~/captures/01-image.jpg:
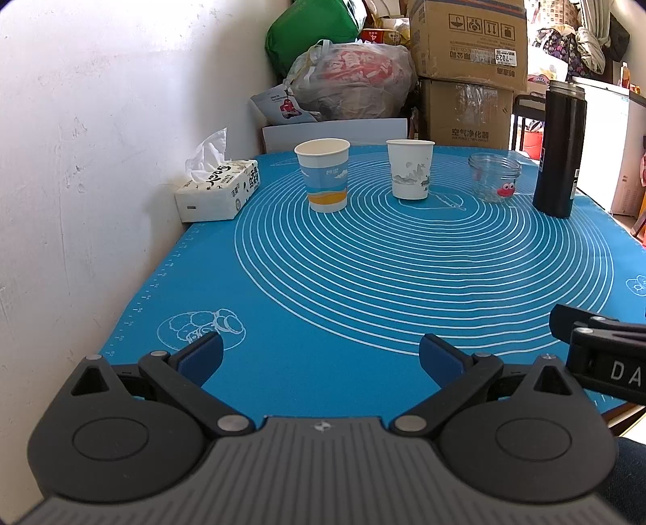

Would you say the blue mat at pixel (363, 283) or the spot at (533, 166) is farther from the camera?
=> The spot at (533, 166).
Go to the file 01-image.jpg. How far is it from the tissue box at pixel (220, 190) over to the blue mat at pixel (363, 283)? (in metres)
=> 0.233 metres.
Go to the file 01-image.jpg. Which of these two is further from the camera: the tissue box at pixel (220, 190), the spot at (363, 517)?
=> The tissue box at pixel (220, 190).
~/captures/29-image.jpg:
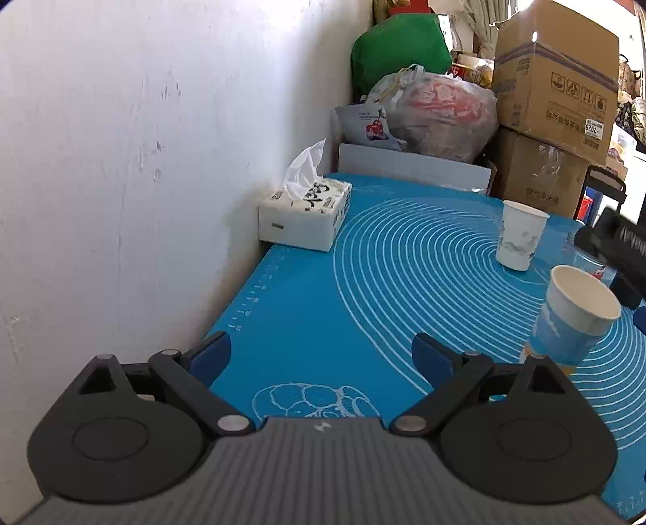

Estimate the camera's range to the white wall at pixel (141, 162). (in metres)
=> 0.153 metres.
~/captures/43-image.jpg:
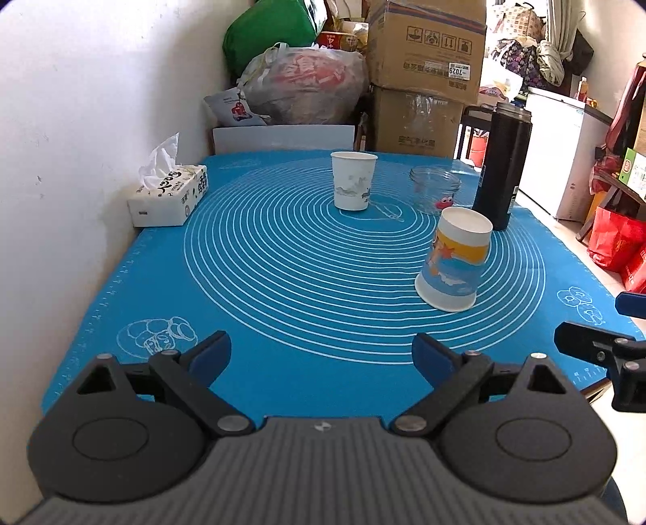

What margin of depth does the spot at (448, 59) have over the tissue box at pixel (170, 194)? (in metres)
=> 0.182 metres.
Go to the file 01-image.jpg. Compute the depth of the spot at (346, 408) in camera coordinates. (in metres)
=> 0.168 metres.
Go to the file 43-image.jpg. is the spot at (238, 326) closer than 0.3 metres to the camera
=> Yep.
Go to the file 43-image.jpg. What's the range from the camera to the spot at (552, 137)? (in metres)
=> 1.491 metres.
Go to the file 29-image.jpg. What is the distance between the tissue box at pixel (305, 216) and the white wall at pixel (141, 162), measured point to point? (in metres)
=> 0.199 metres.
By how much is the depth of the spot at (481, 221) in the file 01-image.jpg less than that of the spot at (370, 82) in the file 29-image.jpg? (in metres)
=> 0.396 metres.
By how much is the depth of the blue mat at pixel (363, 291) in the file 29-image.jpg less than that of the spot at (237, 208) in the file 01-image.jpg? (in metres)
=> 0.117 metres.
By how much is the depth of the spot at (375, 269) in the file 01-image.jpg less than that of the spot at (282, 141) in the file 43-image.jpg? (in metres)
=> 0.408 metres.
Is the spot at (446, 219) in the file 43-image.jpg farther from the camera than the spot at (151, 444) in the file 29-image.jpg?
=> Yep.
